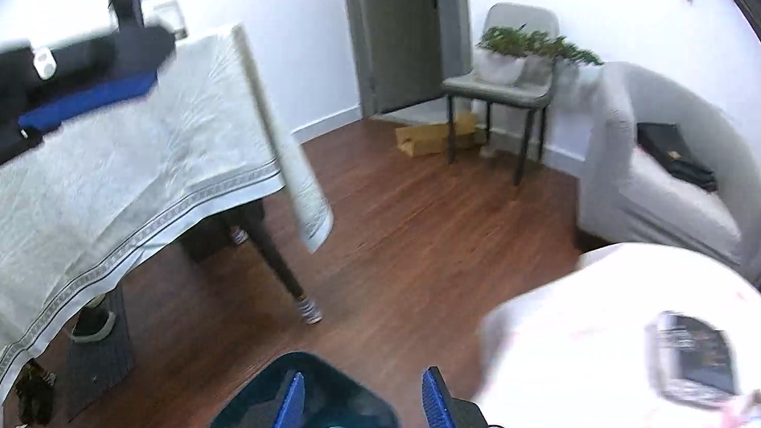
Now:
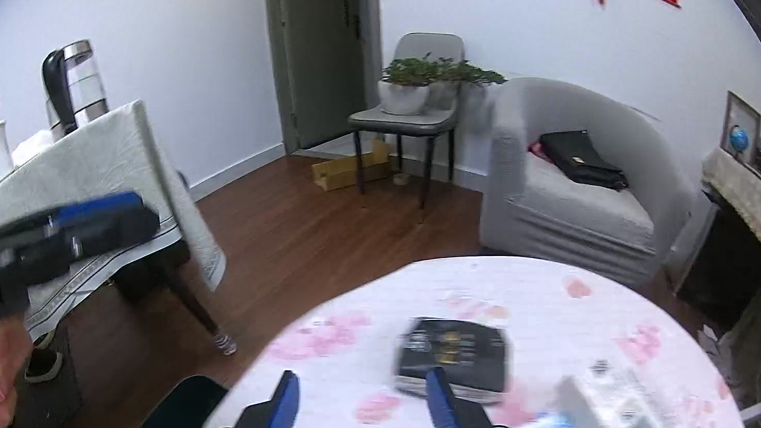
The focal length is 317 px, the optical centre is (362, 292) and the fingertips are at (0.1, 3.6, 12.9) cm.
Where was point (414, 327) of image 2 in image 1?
[673, 323]
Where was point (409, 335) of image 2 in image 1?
[673, 332]
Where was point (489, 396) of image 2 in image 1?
[724, 400]
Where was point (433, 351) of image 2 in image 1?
[697, 352]
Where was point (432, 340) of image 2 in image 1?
[692, 340]
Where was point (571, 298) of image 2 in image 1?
[741, 301]
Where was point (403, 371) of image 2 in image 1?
[682, 374]
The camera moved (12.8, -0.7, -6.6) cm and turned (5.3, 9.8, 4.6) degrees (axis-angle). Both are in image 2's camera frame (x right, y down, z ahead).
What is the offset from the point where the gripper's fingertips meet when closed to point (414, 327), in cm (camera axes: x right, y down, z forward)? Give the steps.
Same point in image 1: (673, 323)
Lens distortion: too large to triangulate
Depth by eye ≈ 21.3 cm
Right of the camera = (x - centre x) · depth / focal length = (414 - 362) · 21.3 / 317 = 3.5 cm
Down from the camera = (y - centre y) · depth / focal length = (327 - 292) · 21.3 / 317 = 2.4 cm
Offset = (right, down, depth) - fingertips = (3.5, 2.4, 21.3) - (0.1, 3.6, 12.9) = (3.4, -1.2, 8.4) cm
Between the fingers? no
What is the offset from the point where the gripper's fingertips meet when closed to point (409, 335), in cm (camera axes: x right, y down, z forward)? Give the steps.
Same point in image 1: (673, 332)
Lens distortion: too large to triangulate
Depth by eye ≈ 20.6 cm
Right of the camera = (x - centre x) · depth / focal length = (409 - 362) · 20.6 / 317 = 3.1 cm
Down from the camera = (y - centre y) · depth / focal length = (335 - 292) · 20.6 / 317 = 2.8 cm
Offset = (right, down, depth) - fingertips = (3.1, 2.8, 20.6) - (0.1, 3.6, 12.9) = (3.0, -0.8, 7.7) cm
Between the fingers? no
